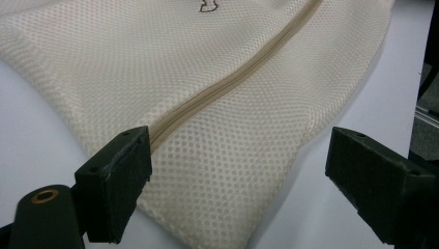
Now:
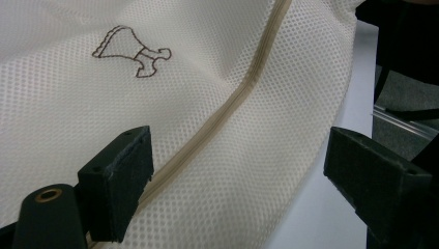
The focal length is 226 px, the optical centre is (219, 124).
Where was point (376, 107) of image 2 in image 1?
[418, 108]
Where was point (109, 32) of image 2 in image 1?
out of view
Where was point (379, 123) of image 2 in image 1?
[420, 126]
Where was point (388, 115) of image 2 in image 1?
[431, 117]
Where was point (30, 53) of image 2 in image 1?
out of view
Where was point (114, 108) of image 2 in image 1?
[179, 36]
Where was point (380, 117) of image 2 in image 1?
[422, 119]
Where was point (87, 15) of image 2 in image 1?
out of view
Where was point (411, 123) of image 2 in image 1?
out of view
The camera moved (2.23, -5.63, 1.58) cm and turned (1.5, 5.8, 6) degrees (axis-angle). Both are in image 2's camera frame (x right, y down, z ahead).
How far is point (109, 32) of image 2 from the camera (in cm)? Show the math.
Same point in image 1: out of view, so can't triangulate
Depth by eye ≈ 23.4 cm
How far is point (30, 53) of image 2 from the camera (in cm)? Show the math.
Same point in image 1: out of view, so can't triangulate
Depth by eye ≈ 20.1 cm
